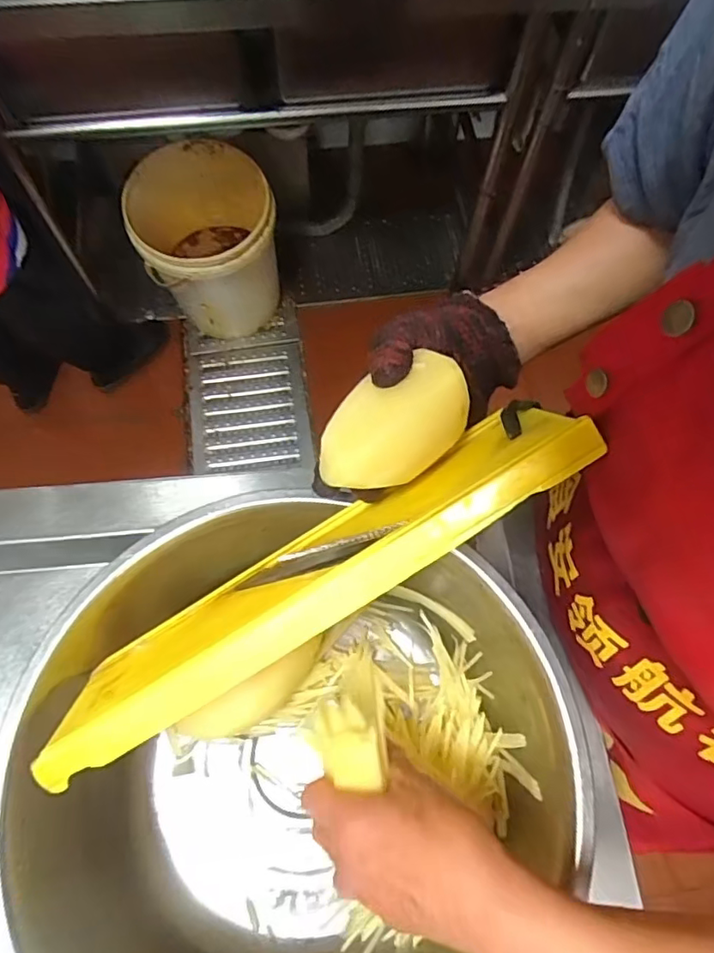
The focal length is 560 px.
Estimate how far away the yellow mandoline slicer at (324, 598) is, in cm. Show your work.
Edges: (31, 771), (589, 418)
Real span ≈ 38.2 cm
Span in the image = √((589 − 31)² + (771 − 418)²) = 660 px
Depth = focal length × real span ÷ span in the image = 560 × 38.2 ÷ 660 = 32.4 cm
